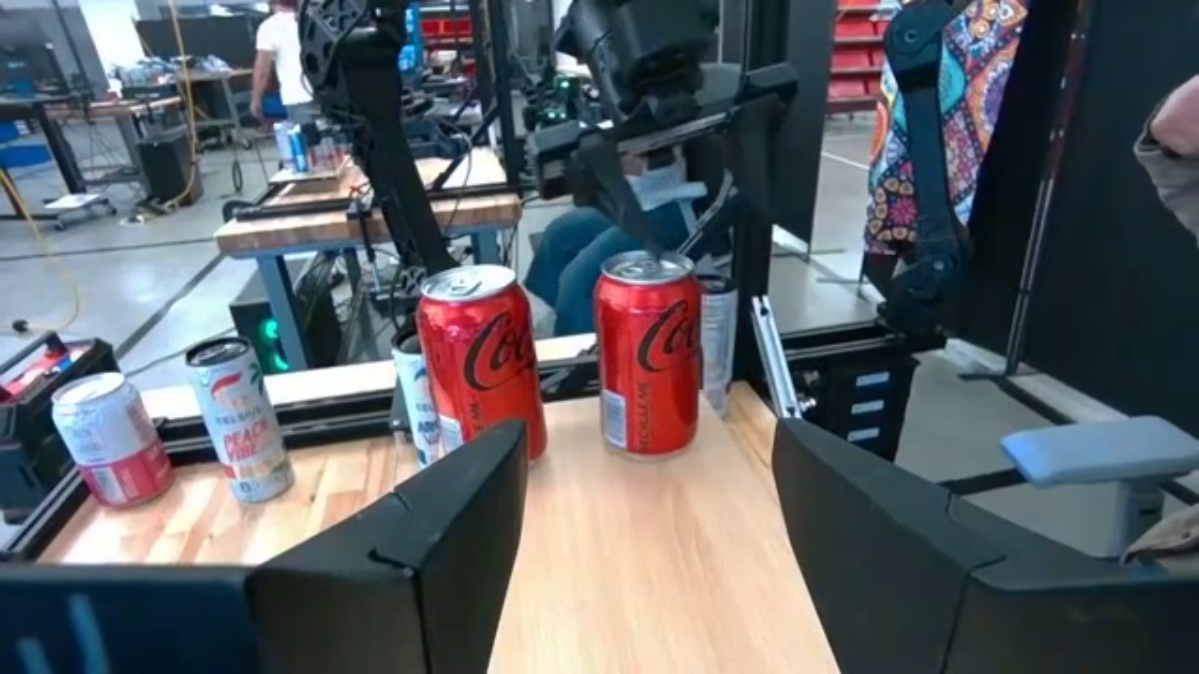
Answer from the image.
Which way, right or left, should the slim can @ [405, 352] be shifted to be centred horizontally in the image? right
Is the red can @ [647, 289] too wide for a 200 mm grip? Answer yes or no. no
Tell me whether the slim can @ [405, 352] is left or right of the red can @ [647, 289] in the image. left
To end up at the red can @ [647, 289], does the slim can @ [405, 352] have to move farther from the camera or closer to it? closer
